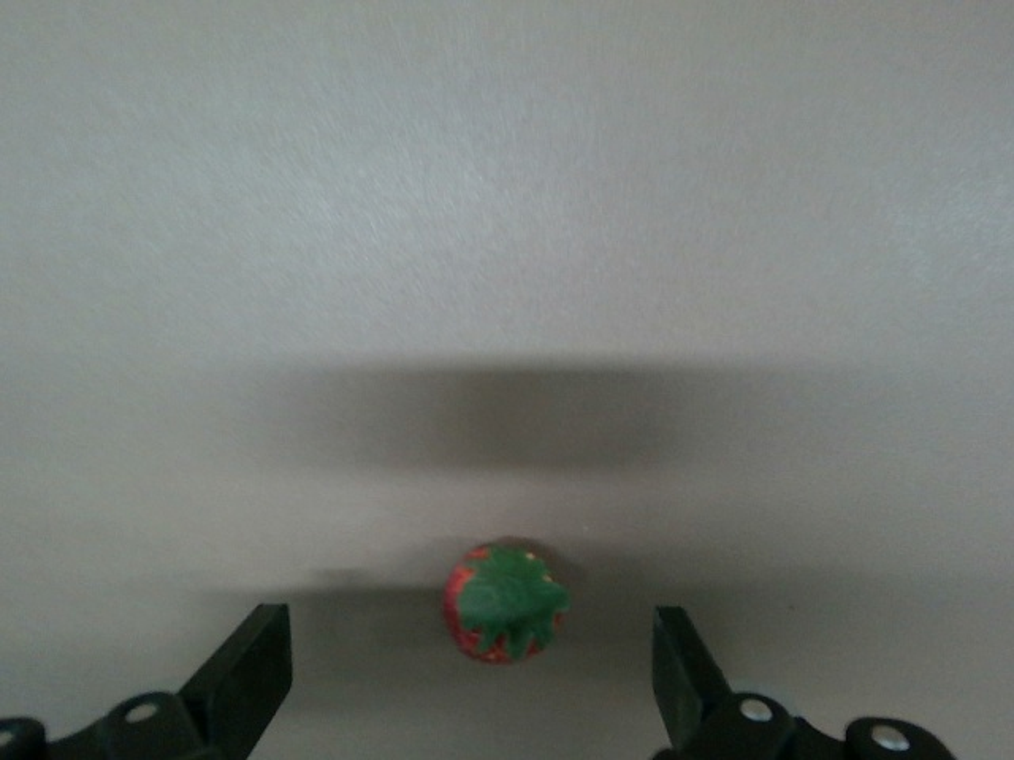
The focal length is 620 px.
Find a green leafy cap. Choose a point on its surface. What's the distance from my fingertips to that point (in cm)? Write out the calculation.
Where the fingertips would meet: at (473, 618), depth ≈ 16.4 cm
Green leafy cap: at (504, 604), depth ≈ 15.2 cm
Forward = object depth − fingertip depth = 15.2 − 16.4 = -1.2 cm
Right of the fingertips ≈ 0.9 cm
Down from the fingertips ≈ -0.8 cm
Total distance = √(forward² + right² + down²) = √((-1.2)² + 0.9² + (-0.8)²) = 1.7 cm
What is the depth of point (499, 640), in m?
0.153
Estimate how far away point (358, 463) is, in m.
0.171
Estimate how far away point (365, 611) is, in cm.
17.7
